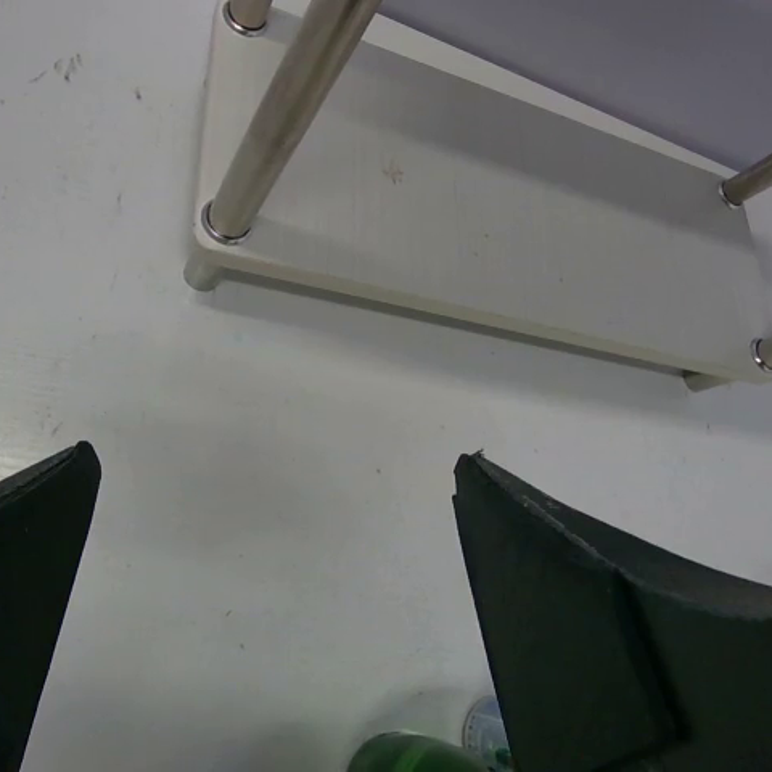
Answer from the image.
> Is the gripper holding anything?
No, it's empty.
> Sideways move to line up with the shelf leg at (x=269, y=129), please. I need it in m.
About 0.010 m left.
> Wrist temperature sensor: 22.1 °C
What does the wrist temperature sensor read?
The wrist temperature sensor reads 22.1 °C.
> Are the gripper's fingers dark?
Yes, they're dark.
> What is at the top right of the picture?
A small shelf rack with metal posts.
